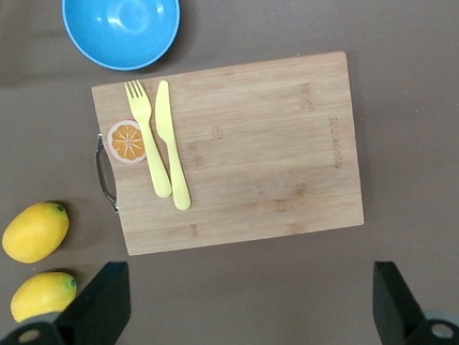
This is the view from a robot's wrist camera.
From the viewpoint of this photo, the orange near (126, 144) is 54cm away.
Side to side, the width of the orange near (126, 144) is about 4cm.
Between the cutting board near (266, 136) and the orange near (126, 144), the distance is 18cm.
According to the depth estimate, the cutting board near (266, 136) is 54cm from the camera.
